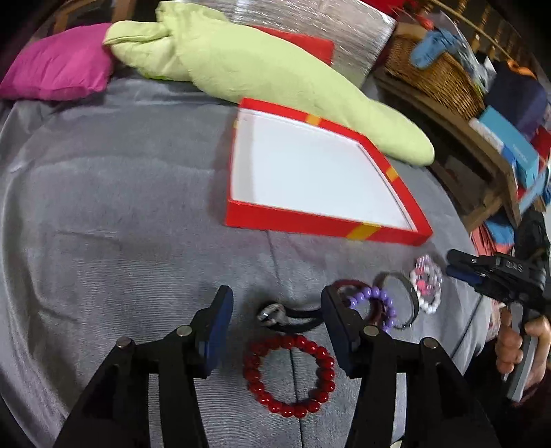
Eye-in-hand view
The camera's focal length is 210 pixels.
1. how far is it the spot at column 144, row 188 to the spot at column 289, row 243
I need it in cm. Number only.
15.0
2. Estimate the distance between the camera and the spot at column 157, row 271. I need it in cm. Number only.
13.3
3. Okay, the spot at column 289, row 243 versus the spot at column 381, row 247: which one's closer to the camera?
spot at column 289, row 243
